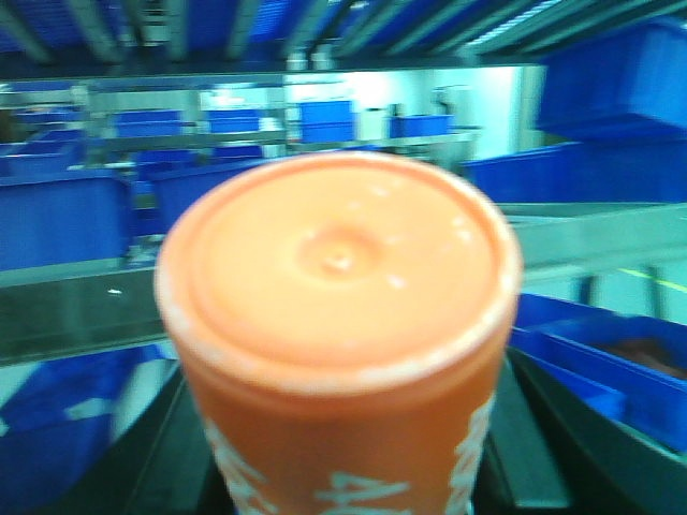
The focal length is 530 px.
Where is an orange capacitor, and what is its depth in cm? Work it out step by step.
Location: (337, 322)
Edge pixels: (169, 333), (509, 333)
Apparent size = 509 - 169 = 340 px
True size: about 4.7 cm
Depth = focal length * true size / apparent size = 530 * 4.7 / 340 = 7.3 cm
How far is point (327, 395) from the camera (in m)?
0.064
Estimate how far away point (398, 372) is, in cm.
6.5
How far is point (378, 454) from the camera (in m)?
0.069
